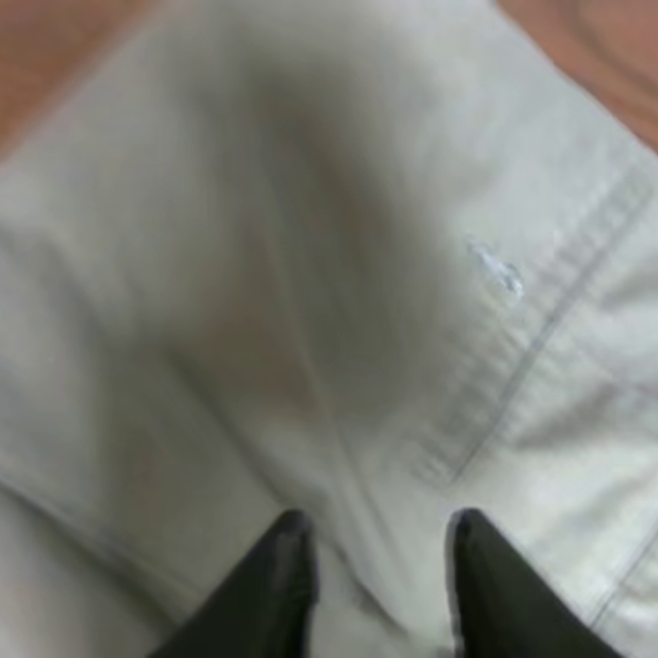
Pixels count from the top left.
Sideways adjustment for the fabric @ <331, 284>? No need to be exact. left by 2 centimeters
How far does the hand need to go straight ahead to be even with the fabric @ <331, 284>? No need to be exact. 12 centimeters
